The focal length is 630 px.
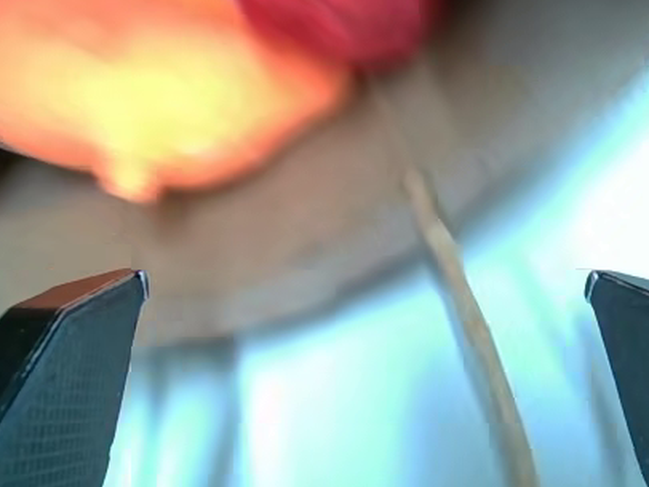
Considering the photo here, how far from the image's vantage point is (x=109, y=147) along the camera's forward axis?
146 millimetres

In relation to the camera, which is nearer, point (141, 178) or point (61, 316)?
point (61, 316)

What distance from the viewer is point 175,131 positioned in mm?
145

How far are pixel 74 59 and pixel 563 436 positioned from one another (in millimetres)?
129

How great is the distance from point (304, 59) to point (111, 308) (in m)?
0.082

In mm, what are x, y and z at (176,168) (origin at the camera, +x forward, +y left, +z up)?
(147, 34, 18)

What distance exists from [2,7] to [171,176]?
5.6 centimetres

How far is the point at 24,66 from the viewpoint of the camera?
0.478 feet

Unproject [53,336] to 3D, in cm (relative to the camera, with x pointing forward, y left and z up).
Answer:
(6.9, 3.0, -1.0)

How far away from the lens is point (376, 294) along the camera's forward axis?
139mm

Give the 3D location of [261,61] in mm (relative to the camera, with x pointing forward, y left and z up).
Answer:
(144, 14, 42)

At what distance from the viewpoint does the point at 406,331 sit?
0.133 metres

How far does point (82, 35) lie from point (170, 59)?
0.84 inches

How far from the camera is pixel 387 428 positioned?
0.412ft

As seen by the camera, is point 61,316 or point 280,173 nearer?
point 61,316

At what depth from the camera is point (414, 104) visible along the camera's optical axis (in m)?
0.148

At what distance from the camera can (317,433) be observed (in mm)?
133

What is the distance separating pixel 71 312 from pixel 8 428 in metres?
0.017

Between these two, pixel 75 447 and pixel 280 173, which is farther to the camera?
pixel 280 173

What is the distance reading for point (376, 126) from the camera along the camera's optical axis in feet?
0.496

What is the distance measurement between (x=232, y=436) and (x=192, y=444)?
0.011 m
